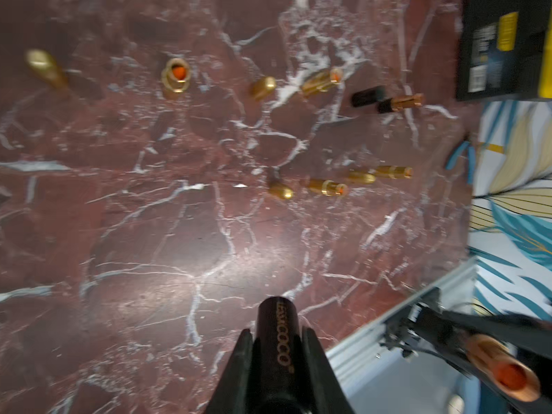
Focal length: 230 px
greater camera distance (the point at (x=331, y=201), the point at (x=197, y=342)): The point at (x=331, y=201)
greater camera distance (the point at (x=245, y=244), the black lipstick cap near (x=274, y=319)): The point at (x=245, y=244)
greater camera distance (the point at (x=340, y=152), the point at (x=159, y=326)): The point at (x=340, y=152)
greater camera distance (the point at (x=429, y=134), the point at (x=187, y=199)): The point at (x=429, y=134)
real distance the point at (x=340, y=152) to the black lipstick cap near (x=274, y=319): 306 millimetres
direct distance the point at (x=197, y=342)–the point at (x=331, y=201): 258 millimetres
